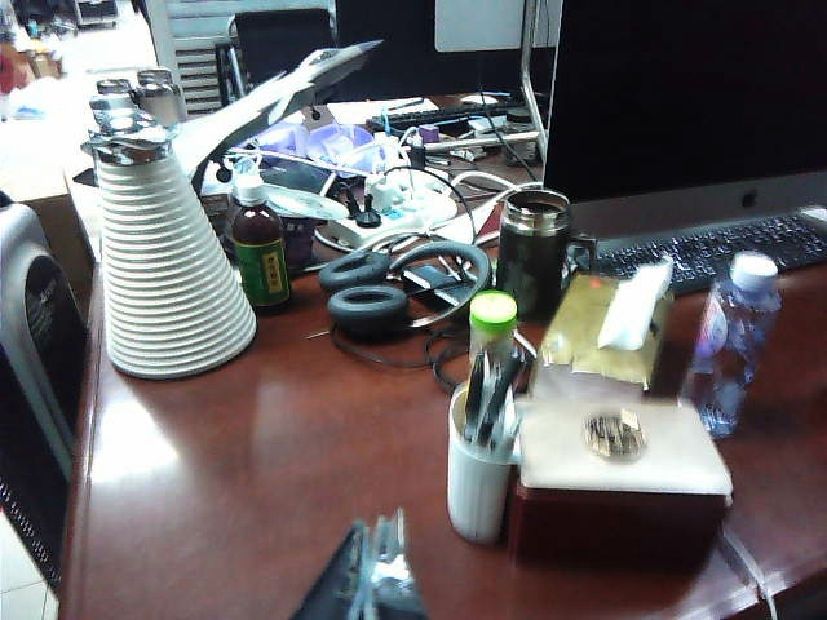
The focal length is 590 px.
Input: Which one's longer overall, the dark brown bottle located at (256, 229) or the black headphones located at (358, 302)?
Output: the black headphones
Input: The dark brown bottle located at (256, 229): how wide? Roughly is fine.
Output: about 57 mm
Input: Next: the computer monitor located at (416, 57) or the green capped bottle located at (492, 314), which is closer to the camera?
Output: the green capped bottle
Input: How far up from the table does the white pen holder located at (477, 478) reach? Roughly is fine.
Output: about 100 mm
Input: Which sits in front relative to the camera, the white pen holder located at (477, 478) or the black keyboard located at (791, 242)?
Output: the white pen holder
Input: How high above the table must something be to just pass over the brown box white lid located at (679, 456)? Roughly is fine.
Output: about 91 mm
